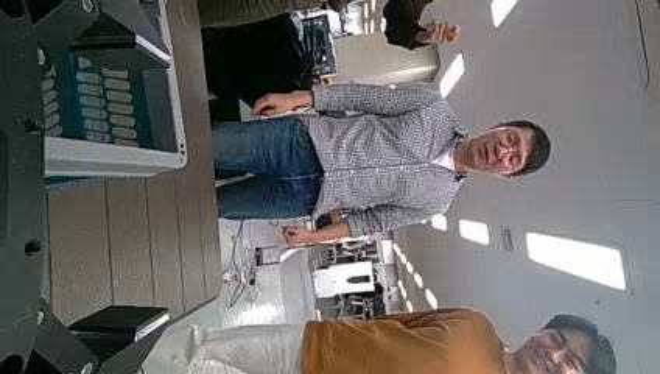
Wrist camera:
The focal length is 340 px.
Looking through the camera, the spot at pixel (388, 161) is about 46.5 in away.
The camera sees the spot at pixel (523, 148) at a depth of 42.1 in.
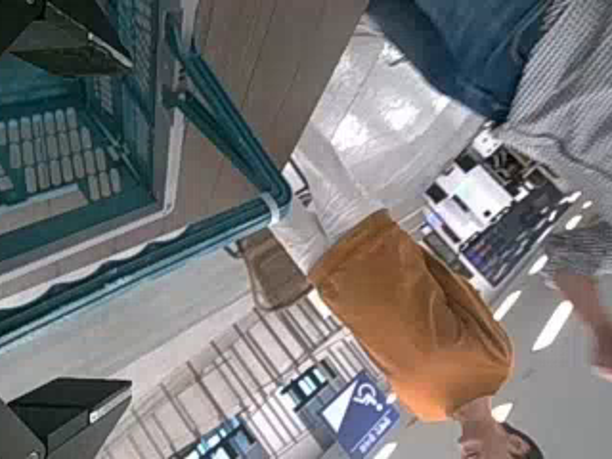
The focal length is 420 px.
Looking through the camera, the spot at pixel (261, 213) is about 8.5 in away.
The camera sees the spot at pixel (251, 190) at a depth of 33.0 in.
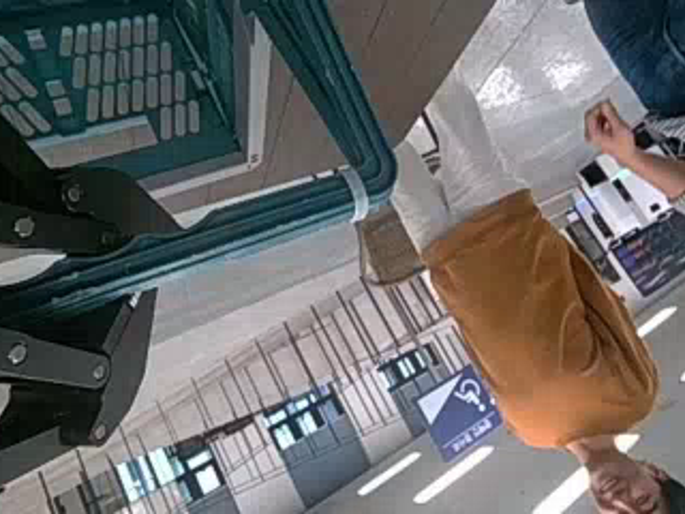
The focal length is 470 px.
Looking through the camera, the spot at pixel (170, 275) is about 5.0 in away.
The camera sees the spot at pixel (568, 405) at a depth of 42.6 in.
